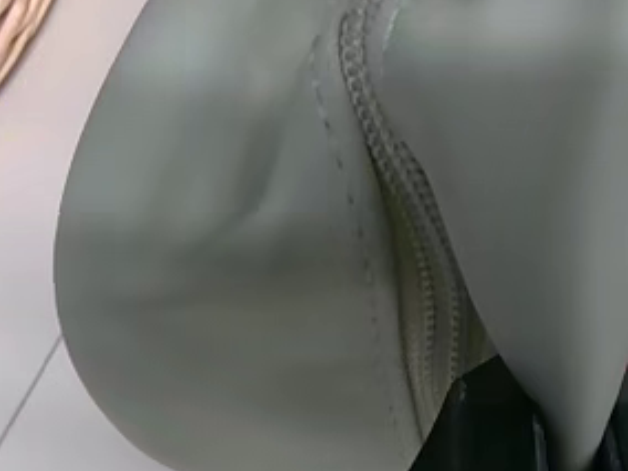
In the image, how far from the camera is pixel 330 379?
0.343ft

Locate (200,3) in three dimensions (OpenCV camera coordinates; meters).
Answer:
(-0.013, -0.027, 0.109)

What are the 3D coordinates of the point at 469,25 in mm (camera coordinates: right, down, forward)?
(13, -18, 75)

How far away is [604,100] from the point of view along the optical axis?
2.62 inches

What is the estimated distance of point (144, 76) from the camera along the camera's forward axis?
11.0 centimetres

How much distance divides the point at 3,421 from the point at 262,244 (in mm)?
219

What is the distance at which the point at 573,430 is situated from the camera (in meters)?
0.07

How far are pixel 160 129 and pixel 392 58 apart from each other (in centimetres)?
3.6

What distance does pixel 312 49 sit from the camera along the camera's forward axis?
0.305 feet

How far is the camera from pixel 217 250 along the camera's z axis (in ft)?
0.33

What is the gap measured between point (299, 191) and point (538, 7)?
32mm

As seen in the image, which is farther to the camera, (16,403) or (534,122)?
(16,403)

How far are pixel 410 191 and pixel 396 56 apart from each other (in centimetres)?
1.3

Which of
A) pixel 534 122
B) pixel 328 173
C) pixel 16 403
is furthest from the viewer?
pixel 16 403

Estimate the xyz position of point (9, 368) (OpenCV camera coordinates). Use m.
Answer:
(-0.096, 0.044, 0.299)

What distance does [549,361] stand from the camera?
0.07 m

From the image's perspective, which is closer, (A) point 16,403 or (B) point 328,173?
(B) point 328,173

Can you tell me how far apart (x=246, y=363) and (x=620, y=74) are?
2.27 inches

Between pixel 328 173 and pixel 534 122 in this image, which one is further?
pixel 328 173

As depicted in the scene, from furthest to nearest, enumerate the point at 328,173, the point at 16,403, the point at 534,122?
the point at 16,403, the point at 328,173, the point at 534,122

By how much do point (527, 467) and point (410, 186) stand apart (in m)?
0.03

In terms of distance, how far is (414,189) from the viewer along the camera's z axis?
3.39 inches

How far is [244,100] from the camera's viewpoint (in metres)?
0.10
